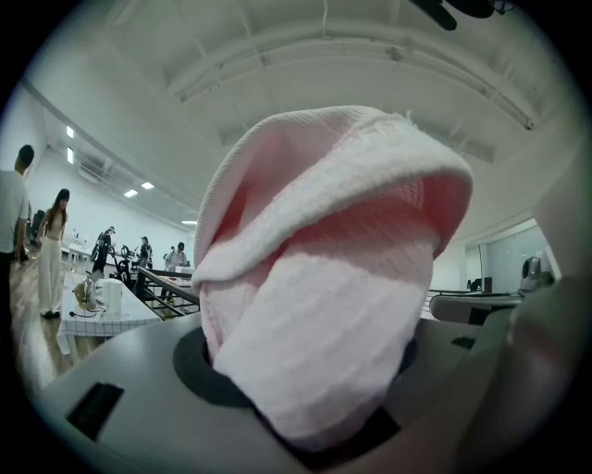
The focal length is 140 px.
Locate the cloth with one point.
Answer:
(324, 279)

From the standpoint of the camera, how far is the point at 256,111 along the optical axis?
1757mm

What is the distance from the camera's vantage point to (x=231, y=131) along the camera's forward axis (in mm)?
2159

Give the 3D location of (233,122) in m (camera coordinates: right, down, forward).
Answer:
(-1.114, -1.993, 1.947)

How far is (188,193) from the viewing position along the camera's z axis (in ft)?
6.252

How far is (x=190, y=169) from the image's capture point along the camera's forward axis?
6.067ft

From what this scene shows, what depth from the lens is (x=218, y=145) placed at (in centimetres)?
226.2

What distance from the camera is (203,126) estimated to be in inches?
70.27

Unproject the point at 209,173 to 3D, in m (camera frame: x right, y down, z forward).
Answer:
(-1.637, -1.163, 2.254)

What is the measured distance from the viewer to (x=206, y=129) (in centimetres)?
187.6

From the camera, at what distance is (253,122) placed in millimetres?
1972
